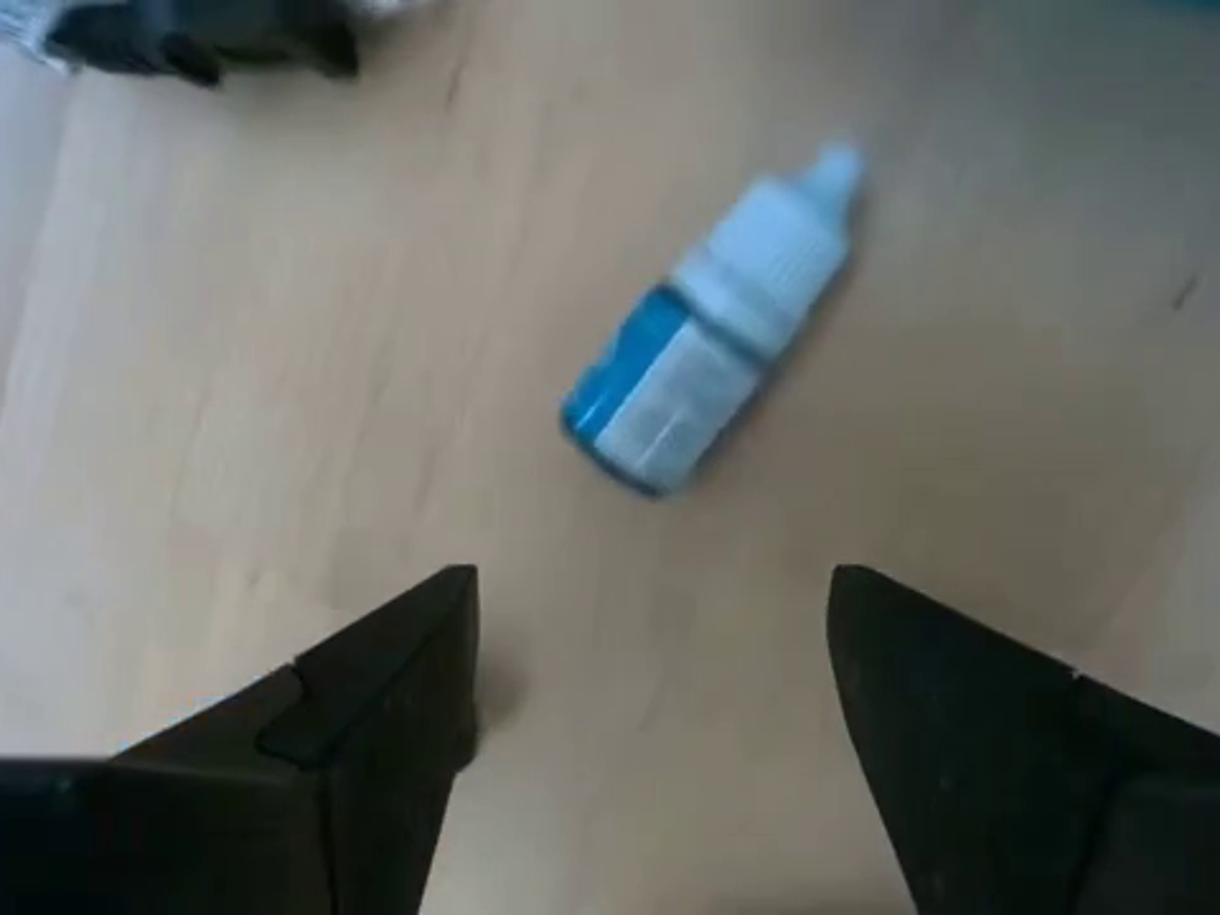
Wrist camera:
To grasp the blue-labelled bottle, the gripper must open about 0.016 m.
Tip to tip, the blue-labelled bottle measures about 0.051 m.
In this image, the depth of the blue-labelled bottle is roughly 0.099 m.
